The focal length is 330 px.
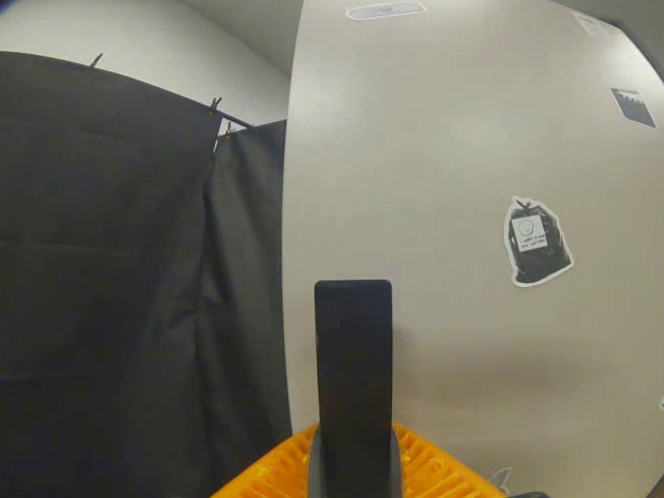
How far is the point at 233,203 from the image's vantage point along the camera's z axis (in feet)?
3.816

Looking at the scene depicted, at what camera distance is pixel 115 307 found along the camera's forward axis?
807 mm

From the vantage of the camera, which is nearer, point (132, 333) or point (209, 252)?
point (132, 333)

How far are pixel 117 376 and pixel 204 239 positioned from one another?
2.009ft

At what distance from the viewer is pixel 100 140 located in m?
0.791

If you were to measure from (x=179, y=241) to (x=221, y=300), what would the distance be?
278mm

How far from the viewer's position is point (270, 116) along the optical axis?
7.407ft

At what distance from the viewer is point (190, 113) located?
117.9cm

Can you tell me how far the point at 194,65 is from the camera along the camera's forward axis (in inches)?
59.30

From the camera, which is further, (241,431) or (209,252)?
(209,252)

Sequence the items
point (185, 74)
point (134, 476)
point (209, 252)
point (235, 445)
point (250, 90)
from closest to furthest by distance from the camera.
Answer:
point (134, 476) → point (235, 445) → point (209, 252) → point (185, 74) → point (250, 90)

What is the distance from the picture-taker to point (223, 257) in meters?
1.086

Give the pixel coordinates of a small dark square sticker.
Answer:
[633,107]

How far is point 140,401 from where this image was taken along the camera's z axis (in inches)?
29.94

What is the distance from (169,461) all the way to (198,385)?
32.0 centimetres

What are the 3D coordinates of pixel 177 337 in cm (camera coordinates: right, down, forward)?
(-49.5, 30.4, 94.3)

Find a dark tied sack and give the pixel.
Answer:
[538,241]

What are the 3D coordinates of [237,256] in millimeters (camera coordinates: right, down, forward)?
(-313, 22, 1079)

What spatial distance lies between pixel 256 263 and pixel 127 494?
0.955 meters
